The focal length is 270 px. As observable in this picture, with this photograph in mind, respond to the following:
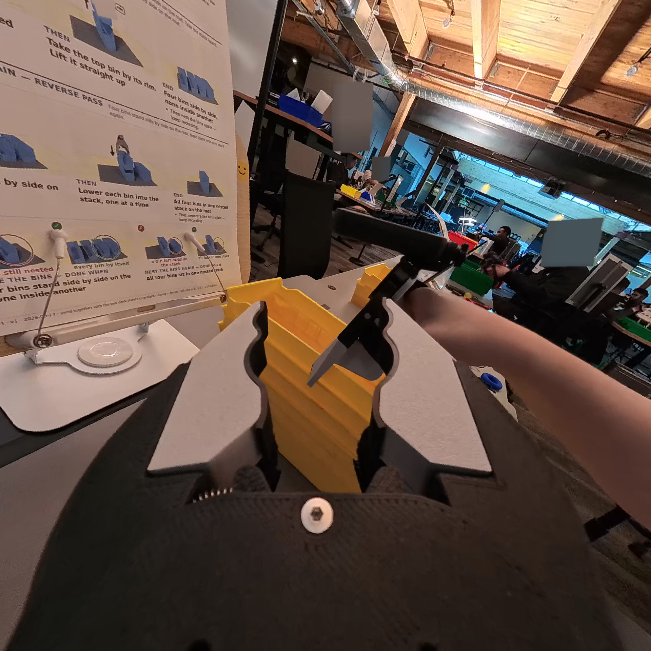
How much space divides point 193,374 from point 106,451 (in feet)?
0.093

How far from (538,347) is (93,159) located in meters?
0.413

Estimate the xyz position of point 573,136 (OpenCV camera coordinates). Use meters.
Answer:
(3.903, -2.979, 4.304)

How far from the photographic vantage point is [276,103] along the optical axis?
7.045 feet

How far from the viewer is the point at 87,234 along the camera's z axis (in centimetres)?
25.1

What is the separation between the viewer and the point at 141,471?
61mm

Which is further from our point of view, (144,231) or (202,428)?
(144,231)

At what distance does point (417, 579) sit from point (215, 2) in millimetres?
501

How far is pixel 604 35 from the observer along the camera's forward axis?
324.0cm

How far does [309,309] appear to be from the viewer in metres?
0.399

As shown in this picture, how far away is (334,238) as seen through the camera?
469.7cm

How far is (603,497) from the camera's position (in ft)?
5.736

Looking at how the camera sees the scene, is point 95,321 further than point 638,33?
No

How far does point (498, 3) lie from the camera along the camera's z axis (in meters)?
3.447

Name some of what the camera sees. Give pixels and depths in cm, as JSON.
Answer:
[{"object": "instruction board", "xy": [105, 158], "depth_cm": 24.9}, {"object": "forearm", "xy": [528, 370], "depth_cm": 22.1}]

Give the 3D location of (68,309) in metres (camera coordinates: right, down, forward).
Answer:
(-0.231, -0.015, 0.245)

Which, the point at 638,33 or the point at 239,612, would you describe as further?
the point at 638,33

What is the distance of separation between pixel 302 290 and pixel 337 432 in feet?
1.970
